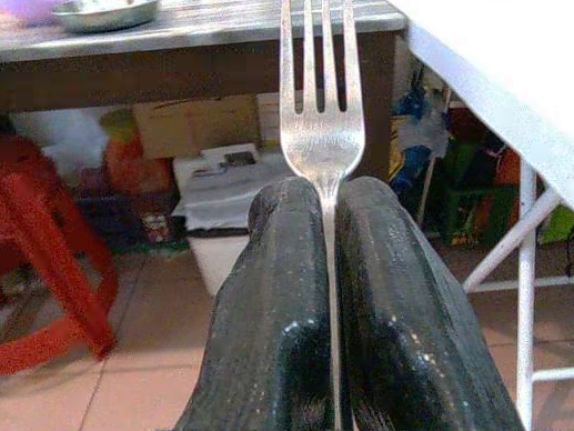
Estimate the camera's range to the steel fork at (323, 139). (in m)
about 0.11 m
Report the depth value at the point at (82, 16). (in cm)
about 59 cm
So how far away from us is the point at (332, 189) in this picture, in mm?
about 106 mm
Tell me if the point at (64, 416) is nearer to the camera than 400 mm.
no
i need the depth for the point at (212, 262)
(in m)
about 1.10 m
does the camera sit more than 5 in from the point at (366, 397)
no
